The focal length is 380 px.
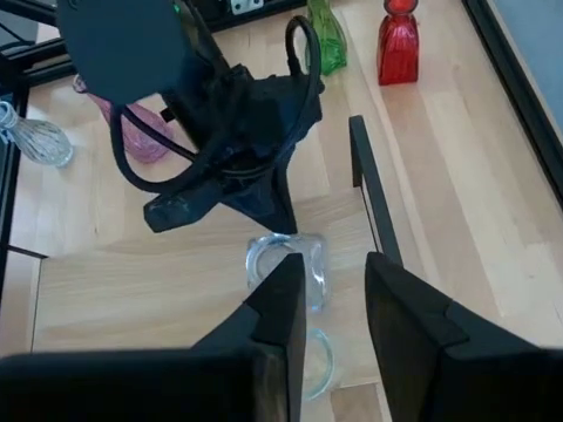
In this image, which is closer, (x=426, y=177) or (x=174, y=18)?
(x=174, y=18)

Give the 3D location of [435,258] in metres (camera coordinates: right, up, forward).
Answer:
(0.171, -0.053, 0.417)

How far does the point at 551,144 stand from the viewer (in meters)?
0.421

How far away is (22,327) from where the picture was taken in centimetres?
50.0

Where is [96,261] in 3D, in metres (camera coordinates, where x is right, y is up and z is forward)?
(-0.222, -0.061, 0.462)

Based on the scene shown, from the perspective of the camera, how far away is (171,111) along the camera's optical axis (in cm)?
28.3

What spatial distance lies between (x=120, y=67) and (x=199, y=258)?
269 mm

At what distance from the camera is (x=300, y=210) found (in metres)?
0.427

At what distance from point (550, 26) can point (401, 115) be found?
142.6cm

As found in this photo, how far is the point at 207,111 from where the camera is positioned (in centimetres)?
26.9

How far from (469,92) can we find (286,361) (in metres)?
0.512

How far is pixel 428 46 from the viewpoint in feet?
1.704

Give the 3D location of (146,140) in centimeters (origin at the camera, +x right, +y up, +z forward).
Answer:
(-18.3, 9.6, 51.9)

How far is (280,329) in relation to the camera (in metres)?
0.065

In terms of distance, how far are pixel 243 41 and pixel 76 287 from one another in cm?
42.7

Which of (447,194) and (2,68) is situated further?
(2,68)

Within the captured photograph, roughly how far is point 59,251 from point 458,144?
546 millimetres

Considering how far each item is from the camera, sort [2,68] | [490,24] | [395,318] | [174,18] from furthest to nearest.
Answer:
[2,68], [490,24], [174,18], [395,318]

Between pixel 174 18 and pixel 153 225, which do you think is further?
pixel 153 225

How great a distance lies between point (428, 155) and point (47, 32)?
0.685m

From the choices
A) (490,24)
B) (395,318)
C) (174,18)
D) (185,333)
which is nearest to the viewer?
(395,318)

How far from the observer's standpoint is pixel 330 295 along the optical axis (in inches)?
15.20

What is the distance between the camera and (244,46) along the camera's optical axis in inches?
23.43
